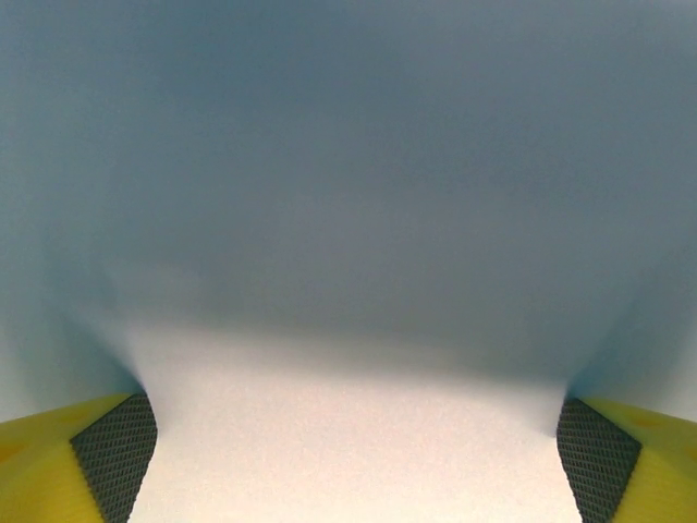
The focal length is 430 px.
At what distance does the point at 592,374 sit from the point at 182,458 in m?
0.093

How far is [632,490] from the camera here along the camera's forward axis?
0.226 ft

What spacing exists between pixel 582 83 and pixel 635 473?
0.063 m

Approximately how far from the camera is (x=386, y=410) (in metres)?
0.092

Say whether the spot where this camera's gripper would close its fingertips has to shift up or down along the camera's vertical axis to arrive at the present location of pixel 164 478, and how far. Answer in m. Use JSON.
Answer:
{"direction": "down", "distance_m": 0.018}

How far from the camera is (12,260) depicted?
0.079 meters

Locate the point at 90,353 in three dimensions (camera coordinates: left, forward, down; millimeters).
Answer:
(53, 86, 19)

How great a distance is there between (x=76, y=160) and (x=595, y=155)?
0.285ft

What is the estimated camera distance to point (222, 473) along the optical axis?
0.100m

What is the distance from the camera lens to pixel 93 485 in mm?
73

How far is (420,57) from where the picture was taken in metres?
0.063

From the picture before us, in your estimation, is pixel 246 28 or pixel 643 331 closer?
pixel 246 28

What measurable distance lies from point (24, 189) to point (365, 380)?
73 millimetres

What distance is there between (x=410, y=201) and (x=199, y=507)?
92 mm

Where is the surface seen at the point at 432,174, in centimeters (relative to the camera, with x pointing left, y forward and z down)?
(-1.4, 7.1, -1.4)

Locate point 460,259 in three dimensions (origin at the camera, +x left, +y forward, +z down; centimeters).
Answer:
(-2.0, 7.7, 0.0)

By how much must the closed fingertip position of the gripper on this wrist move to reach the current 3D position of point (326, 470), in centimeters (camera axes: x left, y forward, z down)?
(0.7, 0.6, 1.5)

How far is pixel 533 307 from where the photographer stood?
3.17 inches

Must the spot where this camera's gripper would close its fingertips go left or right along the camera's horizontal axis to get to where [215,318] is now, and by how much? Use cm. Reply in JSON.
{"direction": "left", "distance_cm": 2.7}

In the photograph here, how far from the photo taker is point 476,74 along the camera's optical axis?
2.52 inches

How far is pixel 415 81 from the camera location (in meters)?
0.065

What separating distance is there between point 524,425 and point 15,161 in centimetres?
11.2

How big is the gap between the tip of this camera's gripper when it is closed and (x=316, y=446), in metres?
0.012
